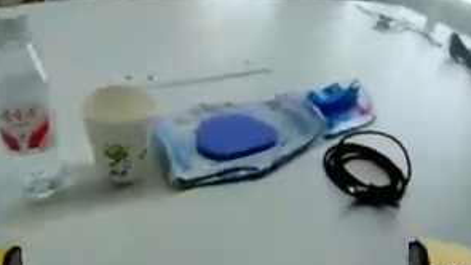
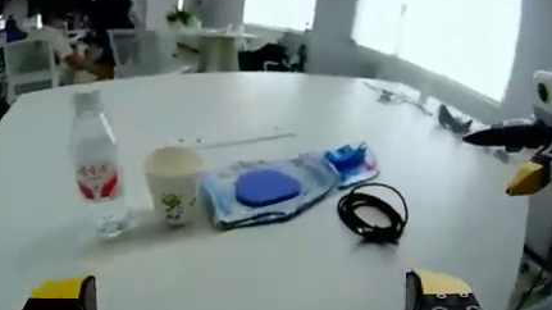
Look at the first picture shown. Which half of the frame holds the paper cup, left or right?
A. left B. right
A.
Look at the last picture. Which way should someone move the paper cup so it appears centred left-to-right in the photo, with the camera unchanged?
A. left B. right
B.
